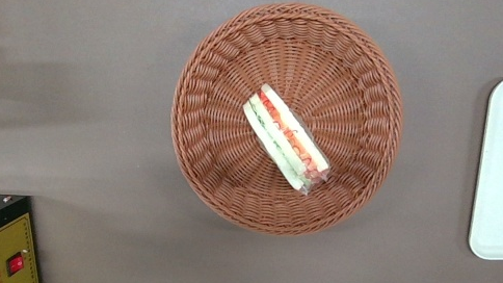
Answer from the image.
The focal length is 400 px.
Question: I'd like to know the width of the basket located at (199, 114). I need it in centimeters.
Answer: 29.1 centimeters, roughly.

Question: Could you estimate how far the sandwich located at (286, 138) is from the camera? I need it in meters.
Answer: It's roughly 0.480 meters from the lens.

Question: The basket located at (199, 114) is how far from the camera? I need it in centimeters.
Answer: Looks like 54.3 centimeters.

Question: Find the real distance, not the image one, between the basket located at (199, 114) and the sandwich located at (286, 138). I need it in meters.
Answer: Approximately 0.136 meters.

